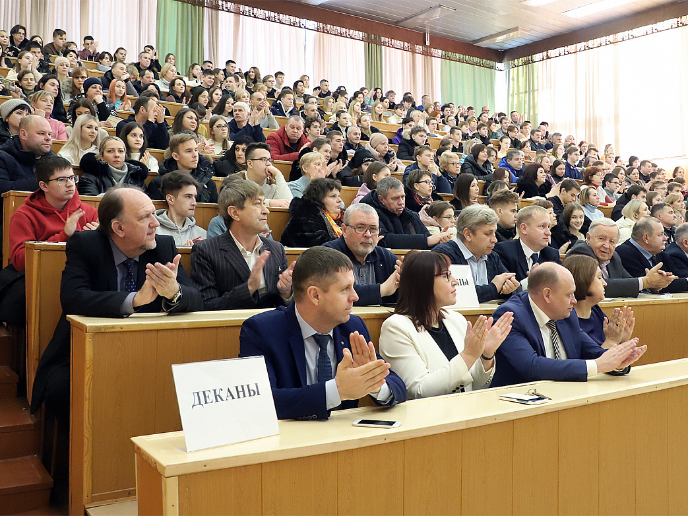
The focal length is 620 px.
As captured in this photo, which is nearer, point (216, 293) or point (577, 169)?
point (216, 293)

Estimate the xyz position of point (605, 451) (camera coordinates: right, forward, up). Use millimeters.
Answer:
(707, 1643, -523)

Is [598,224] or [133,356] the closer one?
[133,356]

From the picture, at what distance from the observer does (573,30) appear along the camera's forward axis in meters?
13.3

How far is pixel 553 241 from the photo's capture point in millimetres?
4662

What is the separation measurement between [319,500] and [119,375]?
2.74ft

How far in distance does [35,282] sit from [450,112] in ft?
31.9

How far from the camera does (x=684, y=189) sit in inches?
292

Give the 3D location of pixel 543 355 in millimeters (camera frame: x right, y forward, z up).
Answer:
(691, 2117, -338)

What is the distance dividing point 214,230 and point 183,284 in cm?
82

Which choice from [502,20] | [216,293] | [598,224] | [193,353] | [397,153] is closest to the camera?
[193,353]

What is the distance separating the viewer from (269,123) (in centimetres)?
703

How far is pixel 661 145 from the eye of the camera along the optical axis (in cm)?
1199

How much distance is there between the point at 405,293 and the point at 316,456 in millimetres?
919

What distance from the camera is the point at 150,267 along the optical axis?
6.26 feet

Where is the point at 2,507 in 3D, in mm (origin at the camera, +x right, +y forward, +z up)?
(-1030, 1892, -755)

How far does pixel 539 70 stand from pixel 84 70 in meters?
11.0

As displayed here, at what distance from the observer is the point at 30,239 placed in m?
2.63

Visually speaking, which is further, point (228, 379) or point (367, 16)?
point (367, 16)

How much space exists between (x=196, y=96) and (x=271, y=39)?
5509 mm

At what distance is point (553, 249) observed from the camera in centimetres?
356

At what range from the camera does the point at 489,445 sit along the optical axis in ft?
4.76

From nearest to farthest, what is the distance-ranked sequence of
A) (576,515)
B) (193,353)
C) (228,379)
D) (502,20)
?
(228,379)
(576,515)
(193,353)
(502,20)
